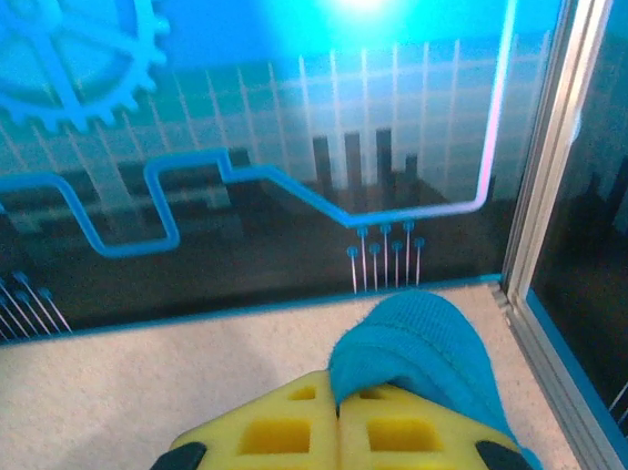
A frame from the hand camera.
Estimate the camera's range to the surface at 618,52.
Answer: ~44.5 centimetres
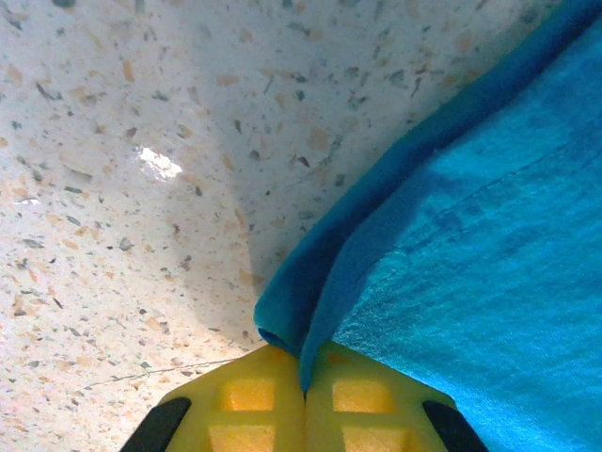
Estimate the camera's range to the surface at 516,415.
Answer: ~10.0 centimetres
